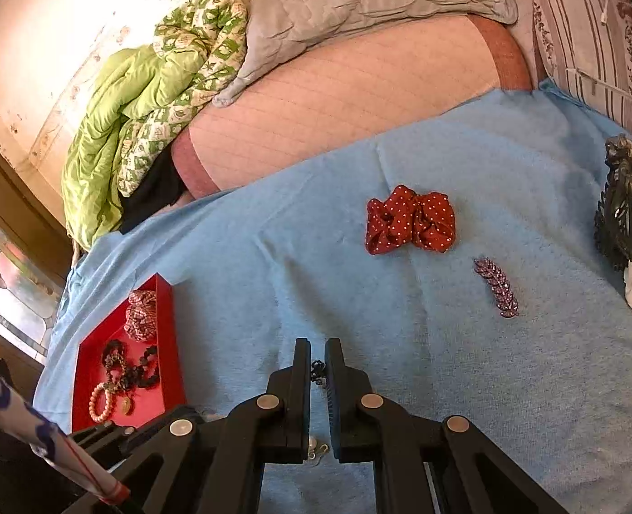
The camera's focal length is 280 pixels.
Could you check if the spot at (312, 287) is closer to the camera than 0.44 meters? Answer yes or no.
Yes.
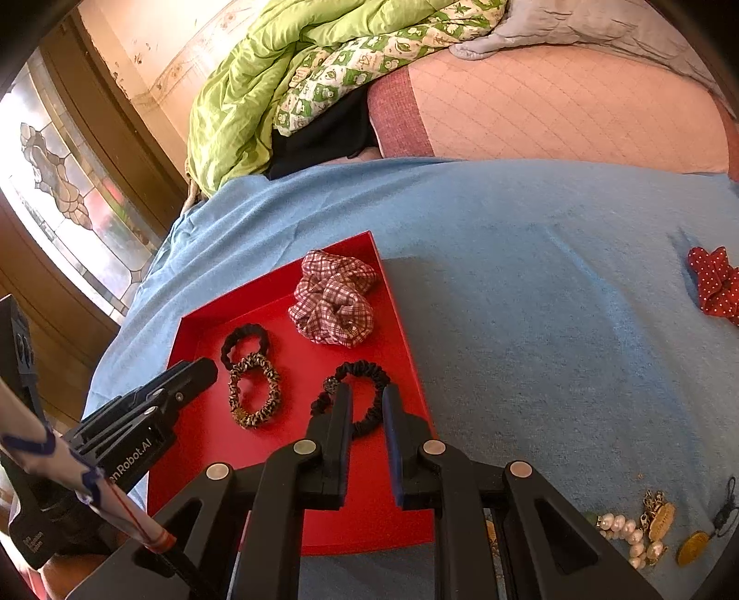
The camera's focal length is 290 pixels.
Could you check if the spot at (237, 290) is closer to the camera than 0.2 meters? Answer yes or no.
No.
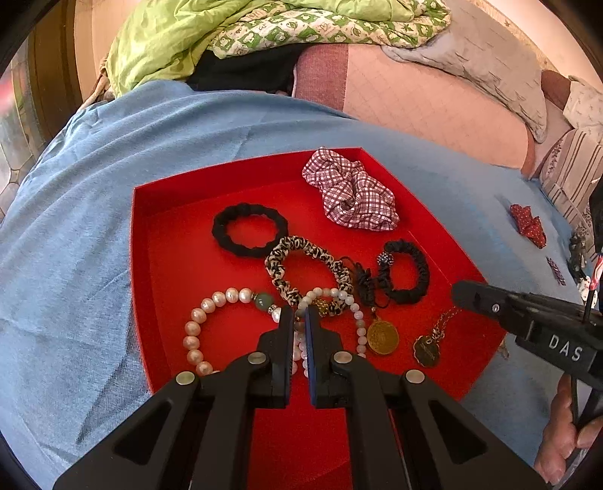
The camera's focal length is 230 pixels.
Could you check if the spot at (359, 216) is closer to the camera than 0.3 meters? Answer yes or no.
Yes.
